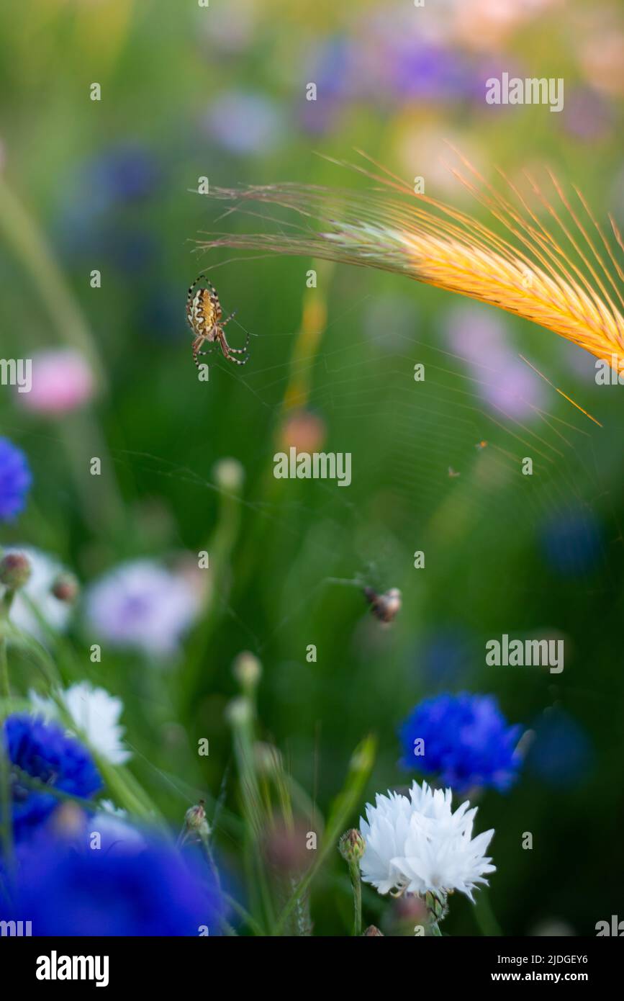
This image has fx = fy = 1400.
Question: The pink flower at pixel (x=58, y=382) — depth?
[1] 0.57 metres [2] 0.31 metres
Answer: 1

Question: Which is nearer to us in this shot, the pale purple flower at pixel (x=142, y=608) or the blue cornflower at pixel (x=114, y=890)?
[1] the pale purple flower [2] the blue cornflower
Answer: 2

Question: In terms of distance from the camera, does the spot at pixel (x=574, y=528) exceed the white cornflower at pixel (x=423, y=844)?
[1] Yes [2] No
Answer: 1

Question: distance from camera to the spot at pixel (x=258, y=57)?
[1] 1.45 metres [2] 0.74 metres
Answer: 2

